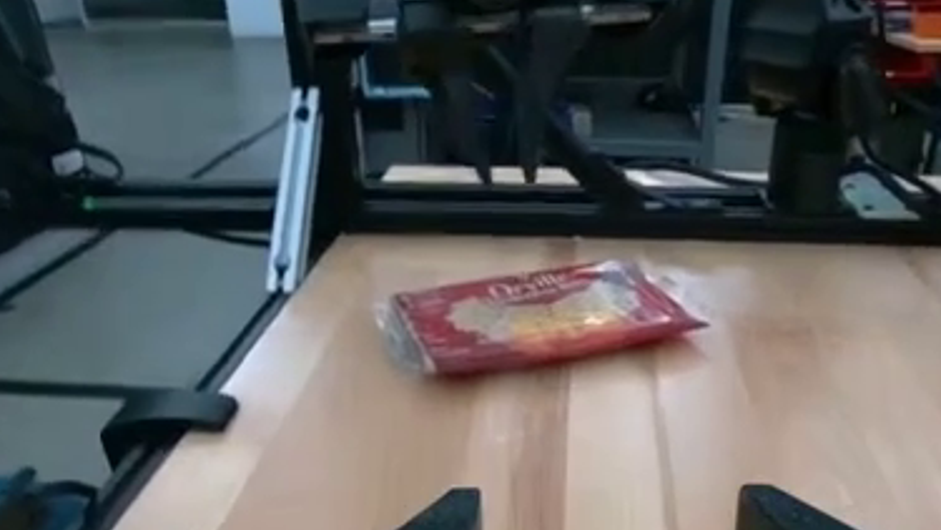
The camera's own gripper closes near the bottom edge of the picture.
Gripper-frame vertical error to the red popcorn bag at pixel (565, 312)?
Move the gripper 7.1 centimetres down.
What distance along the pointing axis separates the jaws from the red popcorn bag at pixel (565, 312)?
About 34.6 centimetres, forward only.
